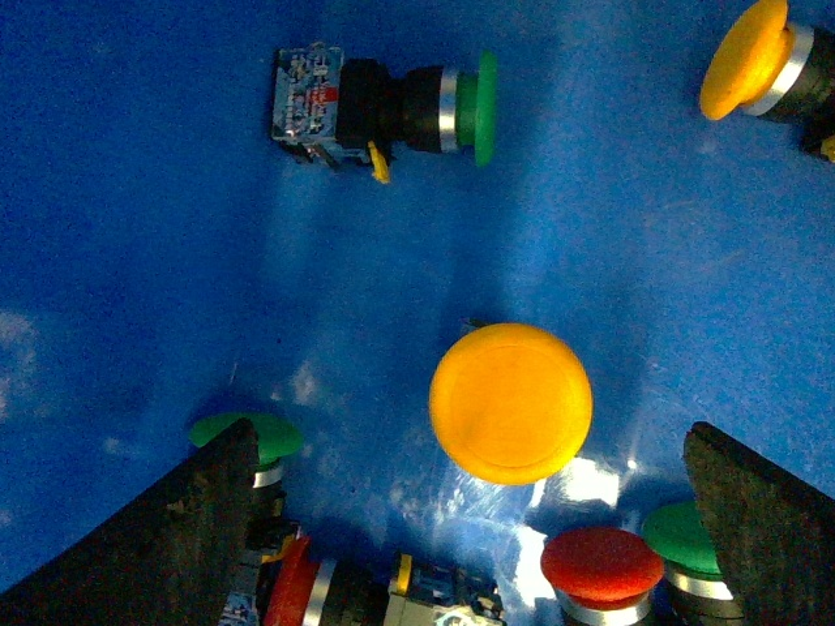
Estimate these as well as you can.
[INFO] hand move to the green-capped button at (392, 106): 16 mm left; 46 mm up; 97 mm forward.
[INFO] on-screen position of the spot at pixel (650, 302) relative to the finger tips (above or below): Above.
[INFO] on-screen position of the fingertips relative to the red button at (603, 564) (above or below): Above.
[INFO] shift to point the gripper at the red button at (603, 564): 48 mm right; 74 mm down.
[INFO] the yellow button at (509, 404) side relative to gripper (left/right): Right.
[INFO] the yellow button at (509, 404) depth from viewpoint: 117 mm.
